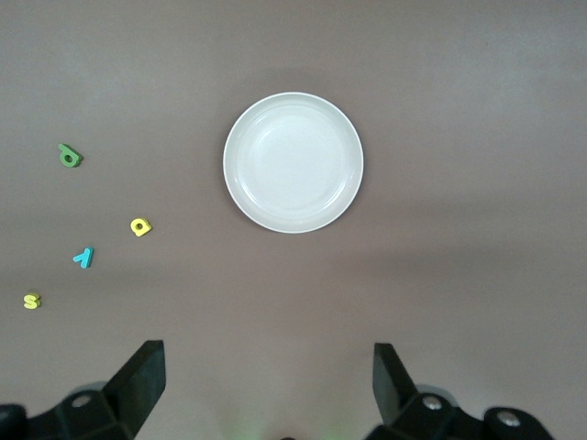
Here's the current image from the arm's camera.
The beige plate at pixel <293, 162> measures 19.9 cm across.
The camera sees the beige plate at pixel <293, 162> at a depth of 52.1 cm.
